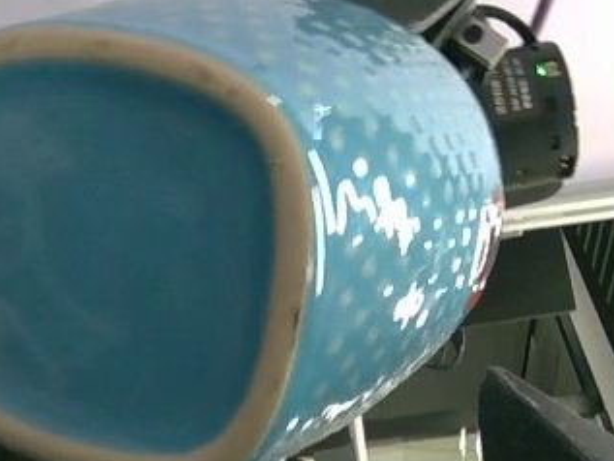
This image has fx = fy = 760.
the point at <560, 134> distance to camera - 28.9 centimetres.
more remote of the point at <411, 18> and the point at <258, 367> - The point at <411, 18>.
the point at <206, 26> observed depth - 8.7 centimetres.
far object the point at <562, 421> vs the point at <556, 277> - The point at <556, 277>.
